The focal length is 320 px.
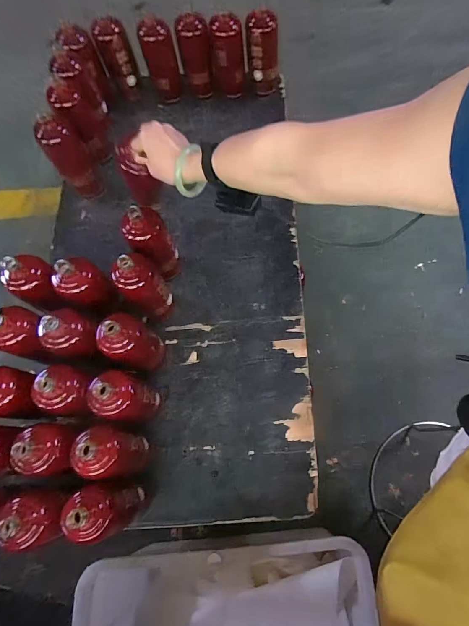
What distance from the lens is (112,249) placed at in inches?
35.56

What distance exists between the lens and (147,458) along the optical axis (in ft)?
2.04

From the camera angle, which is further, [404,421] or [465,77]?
[404,421]

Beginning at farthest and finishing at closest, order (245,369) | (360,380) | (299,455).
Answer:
(360,380) > (245,369) > (299,455)

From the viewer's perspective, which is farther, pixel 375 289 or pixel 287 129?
pixel 375 289

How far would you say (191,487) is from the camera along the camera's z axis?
0.60 meters

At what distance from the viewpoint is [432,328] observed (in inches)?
40.06

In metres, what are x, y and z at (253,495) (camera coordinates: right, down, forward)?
(0.043, 0.362, 0.591)

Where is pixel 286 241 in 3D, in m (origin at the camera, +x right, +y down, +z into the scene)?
(0.141, -0.170, 0.814)

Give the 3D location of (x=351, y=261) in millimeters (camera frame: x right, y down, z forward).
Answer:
(403, -164, 1056)

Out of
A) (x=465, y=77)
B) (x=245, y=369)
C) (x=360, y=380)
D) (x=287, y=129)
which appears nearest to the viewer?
(x=465, y=77)

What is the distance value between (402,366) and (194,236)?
2.482 feet

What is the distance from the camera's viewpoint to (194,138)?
3.677 feet

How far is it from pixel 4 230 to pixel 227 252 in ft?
3.00

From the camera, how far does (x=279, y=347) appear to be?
70.2 centimetres

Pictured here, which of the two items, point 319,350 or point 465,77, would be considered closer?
point 465,77

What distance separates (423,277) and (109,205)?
3.290ft

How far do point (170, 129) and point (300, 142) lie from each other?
0.31 meters

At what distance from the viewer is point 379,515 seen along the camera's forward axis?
0.77m

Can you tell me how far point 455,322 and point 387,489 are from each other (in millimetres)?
598

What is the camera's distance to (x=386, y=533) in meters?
0.74

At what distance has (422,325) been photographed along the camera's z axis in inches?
40.53

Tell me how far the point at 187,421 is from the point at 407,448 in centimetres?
65.9
